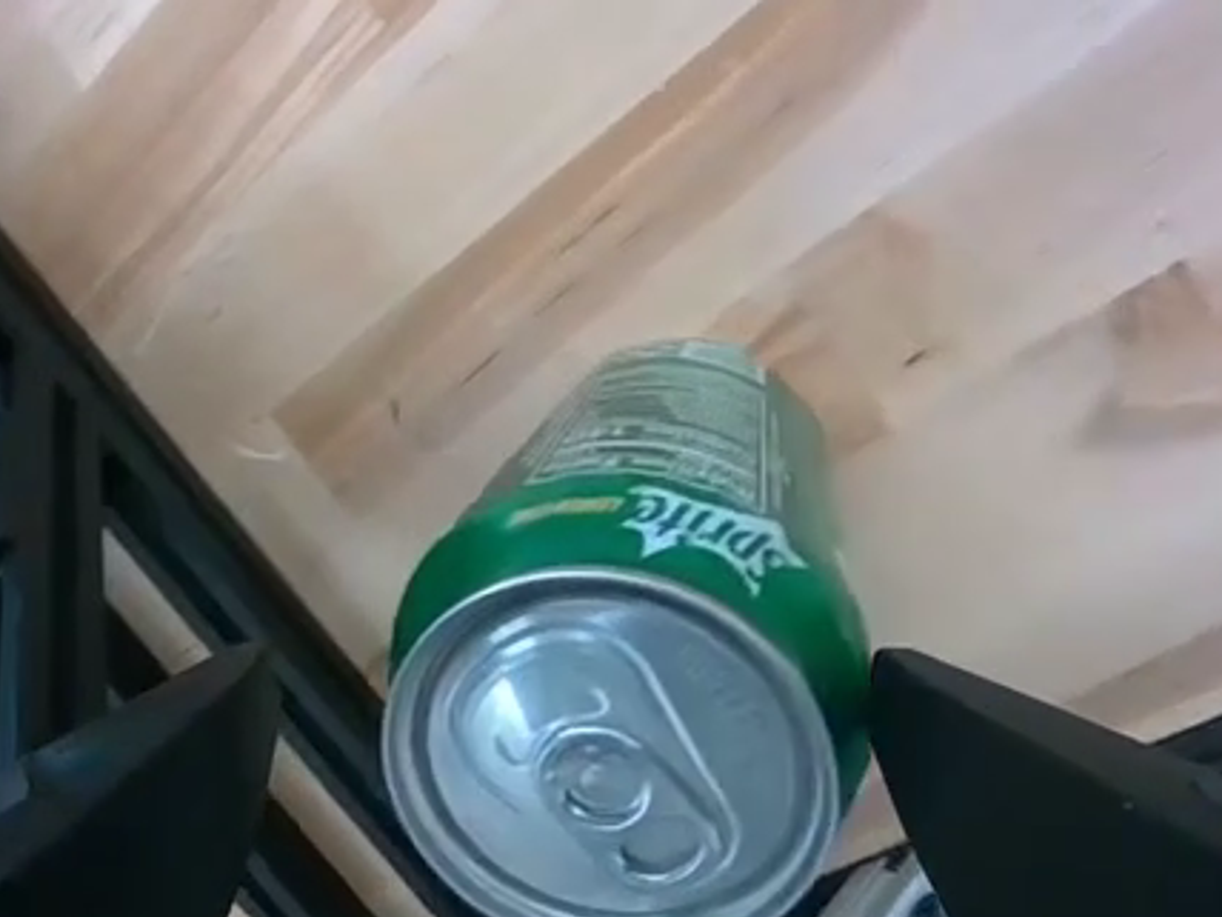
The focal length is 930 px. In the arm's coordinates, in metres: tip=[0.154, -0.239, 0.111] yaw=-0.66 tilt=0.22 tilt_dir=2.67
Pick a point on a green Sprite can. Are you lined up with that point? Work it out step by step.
Green Sprite can: pixel (626, 752)
Spot straight below the gripper: (576, 683)
Offset right in the image ≈ 0.006 m
Offset up in the image ≈ -0.001 m
Image right, in the arm's axes = (cos(yaw), sin(yaw)) = (cos(-0.66), sin(-0.66)) = (0.790, -0.613)
Image up, in the arm's axes = (-sin(yaw), cos(yaw)) = (0.613, 0.790)
Move = offset right × image right + offset up × image up = 0.006 × (0.790, -0.613) + (-0.001) × (0.613, 0.790) = (0.004, -0.004) m
New position = tip + move = (0.154, -0.239) + (0.004, -0.004) = (0.158, -0.243) m
Length of the move = √(0.004² + (-0.004)²) = 0.006 m
Lined up (within 0.02 m)? 0.006 < 0.02, so yes
